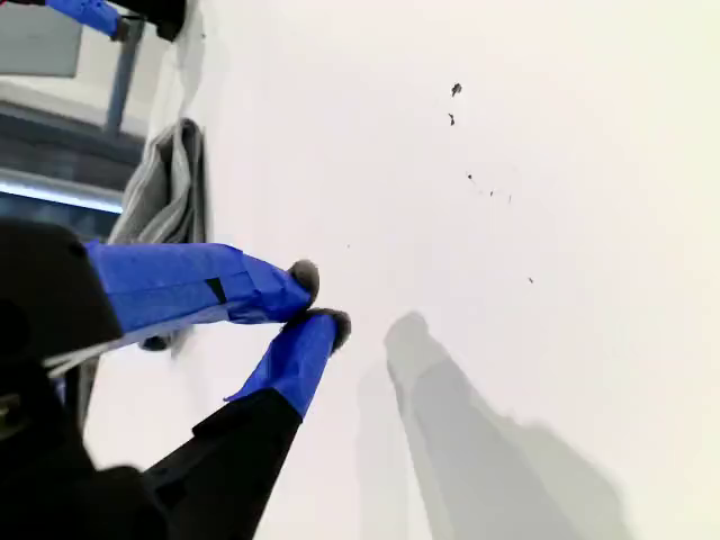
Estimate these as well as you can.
> The surface at x=545, y=57 vs the surface at x=473, y=65: is the first one farther from the camera?
No
> Now find how far the surface at x=671, y=213 is from the surface at x=473, y=65. Give it in m. Digits only.
0.079
> Quick one: depth of the surface at x=451, y=524 (m)? Digits only.
0.131
> the camera and the surface at x=334, y=75 more than 0.1 metres apart?
Yes
> delta depth the surface at x=528, y=33 vs the surface at x=671, y=213 (m)? Digits only.
0.038
